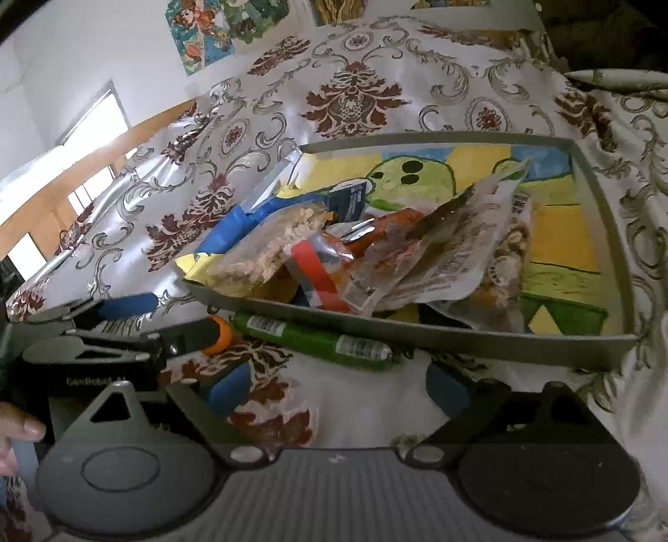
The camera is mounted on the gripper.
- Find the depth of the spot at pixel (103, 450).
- Estimated at 4.4 cm.
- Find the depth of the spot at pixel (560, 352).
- Estimated at 12.8 cm.
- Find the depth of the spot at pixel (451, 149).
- Estimated at 30.9 cm.
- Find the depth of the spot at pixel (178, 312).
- Estimated at 27.2 cm.
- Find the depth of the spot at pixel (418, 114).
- Estimated at 36.3 cm.
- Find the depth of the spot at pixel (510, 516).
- Estimated at 3.4 cm.
